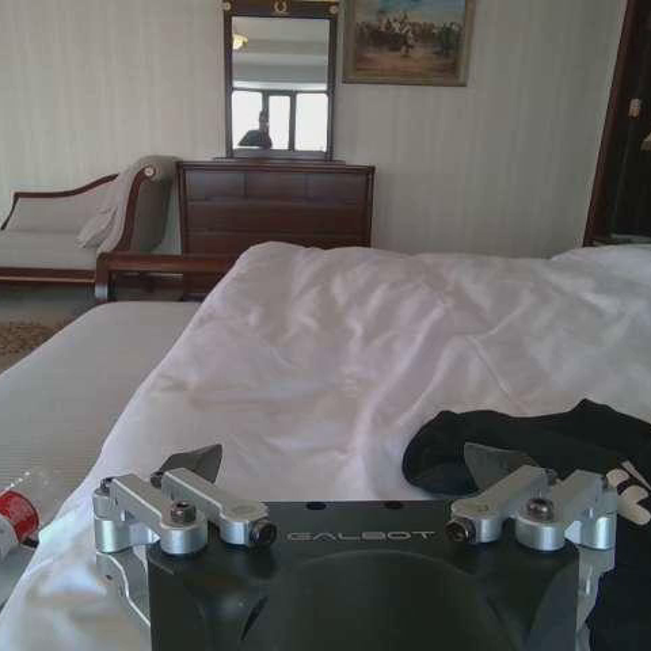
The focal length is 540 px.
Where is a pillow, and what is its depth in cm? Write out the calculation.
Location: (94, 231)
Endpoints: (82, 247), (110, 212)
Size in pixels = sqrt((110 - 82)^2 + (247 - 212)^2) = 45 px
Physical size: about 25.3 cm
Depth = focal length * physical size / size in pixels = 540 * 25.3 / 45 = 303.6 cm
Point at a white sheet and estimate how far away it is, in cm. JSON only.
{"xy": [318, 358], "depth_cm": 79.7}
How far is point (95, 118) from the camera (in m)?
3.421
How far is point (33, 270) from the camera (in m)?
2.986
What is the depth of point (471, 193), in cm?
362.5
